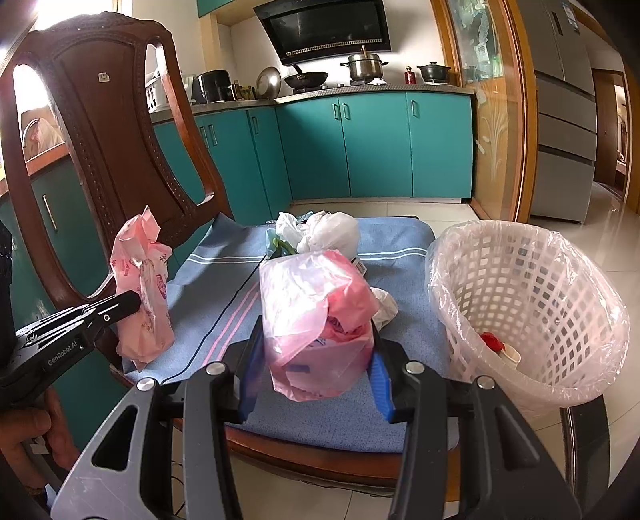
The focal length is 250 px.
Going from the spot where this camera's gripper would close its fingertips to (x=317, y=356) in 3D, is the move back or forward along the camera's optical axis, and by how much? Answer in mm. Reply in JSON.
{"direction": "back", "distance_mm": 41}

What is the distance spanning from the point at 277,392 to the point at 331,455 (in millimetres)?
75

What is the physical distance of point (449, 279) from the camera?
209 mm

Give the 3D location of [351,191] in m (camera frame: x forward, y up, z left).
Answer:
(1.603, 0.463, -0.230)

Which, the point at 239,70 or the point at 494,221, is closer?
the point at 494,221

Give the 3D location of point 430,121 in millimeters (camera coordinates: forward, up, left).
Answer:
(1193, 833, -681)

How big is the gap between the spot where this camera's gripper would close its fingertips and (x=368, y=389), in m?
0.101

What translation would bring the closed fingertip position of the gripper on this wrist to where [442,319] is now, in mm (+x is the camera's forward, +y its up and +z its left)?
(58, -14, -106)

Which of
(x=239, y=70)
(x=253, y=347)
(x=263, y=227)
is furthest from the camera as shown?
(x=239, y=70)

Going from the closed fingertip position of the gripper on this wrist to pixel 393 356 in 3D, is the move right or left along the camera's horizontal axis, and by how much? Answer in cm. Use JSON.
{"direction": "right", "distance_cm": 2.7}

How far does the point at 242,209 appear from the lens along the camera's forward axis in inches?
45.36

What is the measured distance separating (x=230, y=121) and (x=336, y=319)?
3.914 feet

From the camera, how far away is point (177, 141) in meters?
0.685

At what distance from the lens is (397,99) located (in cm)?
117.8

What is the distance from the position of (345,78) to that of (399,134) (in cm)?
65.2

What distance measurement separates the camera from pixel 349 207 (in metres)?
1.607

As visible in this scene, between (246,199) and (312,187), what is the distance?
604 millimetres

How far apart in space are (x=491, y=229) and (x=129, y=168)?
1.794ft

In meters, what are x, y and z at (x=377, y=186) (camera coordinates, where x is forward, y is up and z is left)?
(1.537, 0.482, -0.399)

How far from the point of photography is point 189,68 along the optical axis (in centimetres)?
113.3

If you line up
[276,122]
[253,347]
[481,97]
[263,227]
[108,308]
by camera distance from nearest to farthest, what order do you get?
[253,347] → [108,308] → [263,227] → [481,97] → [276,122]

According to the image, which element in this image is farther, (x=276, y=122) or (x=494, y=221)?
(x=276, y=122)

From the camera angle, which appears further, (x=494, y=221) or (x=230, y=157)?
(x=230, y=157)

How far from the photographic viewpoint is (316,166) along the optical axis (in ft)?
5.109

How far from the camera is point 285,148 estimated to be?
1527 mm

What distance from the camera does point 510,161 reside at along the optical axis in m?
0.787

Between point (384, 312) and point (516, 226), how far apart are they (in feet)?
0.826
